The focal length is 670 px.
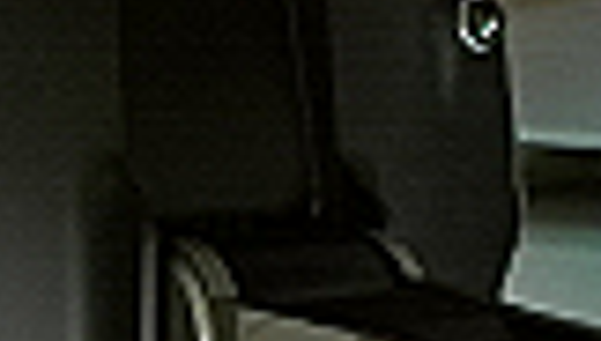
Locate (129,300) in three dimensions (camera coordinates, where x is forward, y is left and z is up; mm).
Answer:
(419, 109, -83)

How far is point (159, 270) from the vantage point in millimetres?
416

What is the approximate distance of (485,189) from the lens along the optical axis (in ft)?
2.256

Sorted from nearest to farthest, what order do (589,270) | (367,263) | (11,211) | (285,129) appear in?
(11,211)
(367,263)
(285,129)
(589,270)

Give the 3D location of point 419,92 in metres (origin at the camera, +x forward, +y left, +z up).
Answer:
(0.639, -0.104, 0.071)

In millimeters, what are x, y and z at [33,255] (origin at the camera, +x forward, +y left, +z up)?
(411, 171, -55)

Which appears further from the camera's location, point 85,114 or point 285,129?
point 285,129

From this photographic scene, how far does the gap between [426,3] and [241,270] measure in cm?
35.9

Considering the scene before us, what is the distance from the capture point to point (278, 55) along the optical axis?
592 millimetres

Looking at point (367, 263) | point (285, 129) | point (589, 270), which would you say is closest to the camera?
point (367, 263)

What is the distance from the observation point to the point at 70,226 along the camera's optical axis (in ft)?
1.394

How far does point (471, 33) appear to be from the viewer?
67.6 cm

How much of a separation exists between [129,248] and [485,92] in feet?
1.357

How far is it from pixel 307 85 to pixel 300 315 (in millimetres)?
275

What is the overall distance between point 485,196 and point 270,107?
0.788 ft

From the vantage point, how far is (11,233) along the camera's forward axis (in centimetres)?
40.5

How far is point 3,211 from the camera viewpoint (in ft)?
1.325

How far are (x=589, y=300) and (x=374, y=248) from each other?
1.710 ft

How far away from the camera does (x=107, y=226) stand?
1.408 feet

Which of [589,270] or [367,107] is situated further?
[589,270]

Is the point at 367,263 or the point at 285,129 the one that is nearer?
the point at 367,263

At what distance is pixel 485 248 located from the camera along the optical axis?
26.95 inches

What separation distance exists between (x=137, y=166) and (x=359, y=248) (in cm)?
17.2
